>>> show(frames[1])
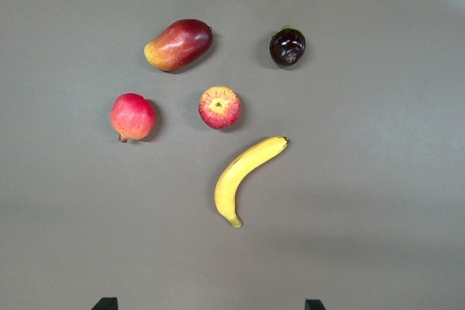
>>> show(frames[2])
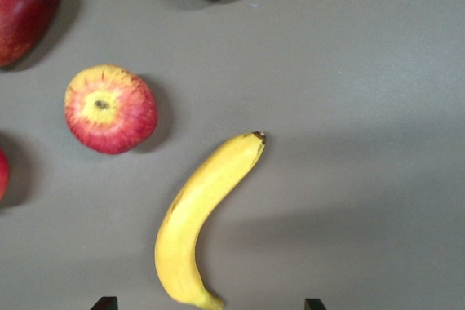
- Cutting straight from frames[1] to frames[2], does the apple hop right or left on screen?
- Left.
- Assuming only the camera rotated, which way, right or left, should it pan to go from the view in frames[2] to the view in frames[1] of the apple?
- Left.
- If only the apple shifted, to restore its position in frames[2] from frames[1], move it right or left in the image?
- Left.
